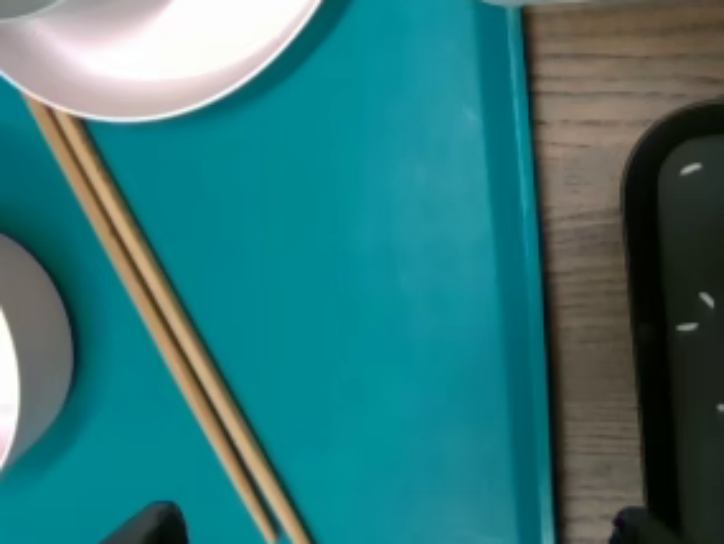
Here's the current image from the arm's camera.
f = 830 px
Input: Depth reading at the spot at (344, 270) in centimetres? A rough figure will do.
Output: around 31 cm
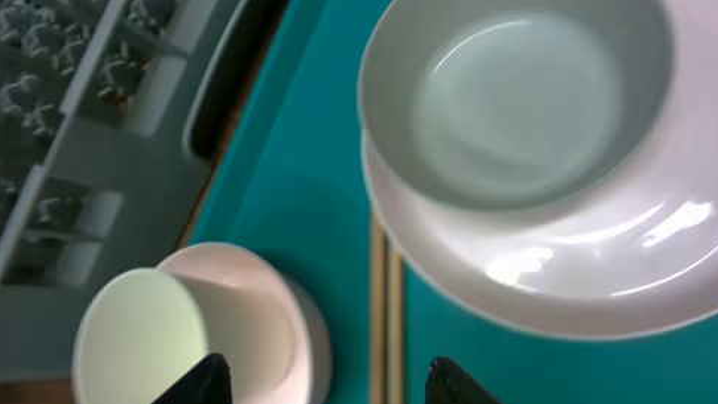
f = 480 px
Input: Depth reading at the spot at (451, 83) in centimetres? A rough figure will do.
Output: around 25 cm
